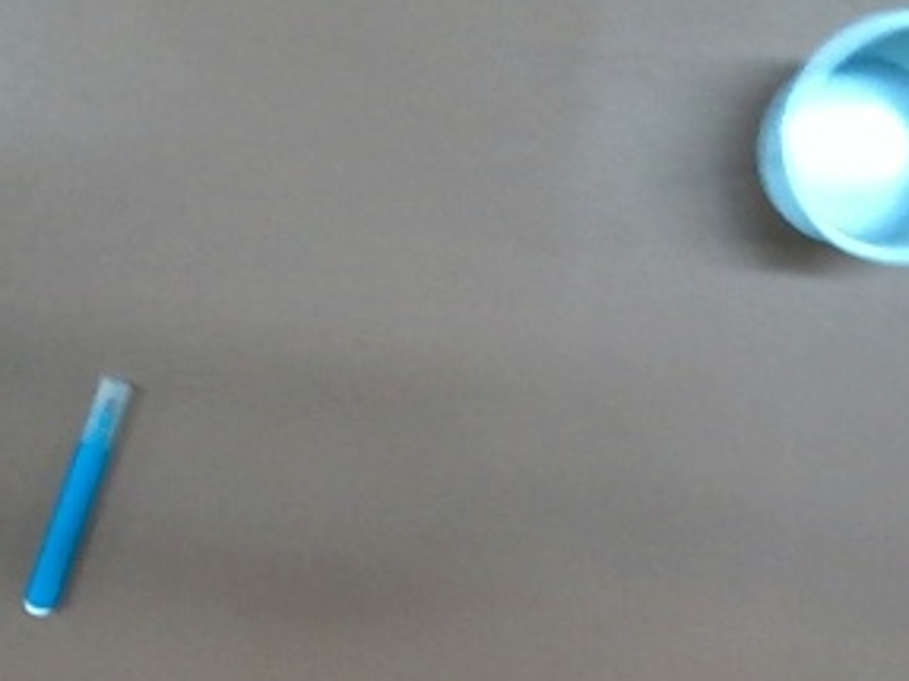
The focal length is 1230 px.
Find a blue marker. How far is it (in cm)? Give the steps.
Position in the image: (74, 498)
Edges: (37, 617), (120, 377)
Size in the image = sqrt((120 - 37)^2 + (617 - 377)^2) = 254 px
Physical size ≈ 13.4 cm
Distance from the camera = focal length * physical size / size in the image = 1230 * 13.4 / 254 = 64.9 cm
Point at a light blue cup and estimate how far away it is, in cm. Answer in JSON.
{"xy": [901, 134], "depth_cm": 53.3}
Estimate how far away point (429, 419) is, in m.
0.596
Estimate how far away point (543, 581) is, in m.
0.606
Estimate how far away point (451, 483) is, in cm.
60.1
